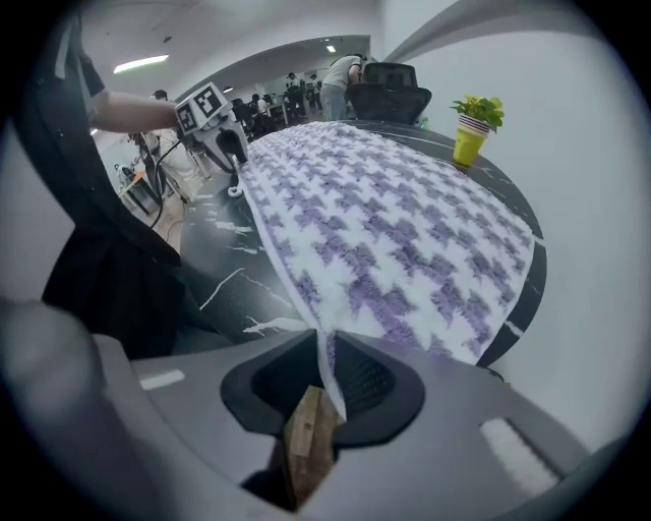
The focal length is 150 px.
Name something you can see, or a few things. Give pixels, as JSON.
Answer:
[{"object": "yellow plant pot", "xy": [470, 141]}]

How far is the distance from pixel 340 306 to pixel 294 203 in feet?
0.468

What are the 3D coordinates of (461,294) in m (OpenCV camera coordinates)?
(0.110, 0.033, 0.104)

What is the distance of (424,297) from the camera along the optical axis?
0.108 meters

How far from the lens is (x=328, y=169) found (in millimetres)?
237

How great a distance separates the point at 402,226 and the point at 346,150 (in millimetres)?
236

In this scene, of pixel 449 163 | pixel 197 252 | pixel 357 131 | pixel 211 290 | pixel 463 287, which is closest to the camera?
pixel 463 287

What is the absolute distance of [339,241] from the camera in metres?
0.147

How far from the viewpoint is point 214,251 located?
16.8 cm

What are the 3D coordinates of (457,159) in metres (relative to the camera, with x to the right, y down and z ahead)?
(0.297, -0.227, 0.262)

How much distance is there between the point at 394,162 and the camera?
239 mm

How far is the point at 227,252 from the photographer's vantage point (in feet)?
0.539

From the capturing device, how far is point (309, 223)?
0.545 ft

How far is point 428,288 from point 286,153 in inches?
14.81

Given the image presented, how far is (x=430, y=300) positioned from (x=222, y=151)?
17.41 inches

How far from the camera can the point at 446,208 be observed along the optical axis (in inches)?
6.44

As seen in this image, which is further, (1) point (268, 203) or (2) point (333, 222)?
(1) point (268, 203)
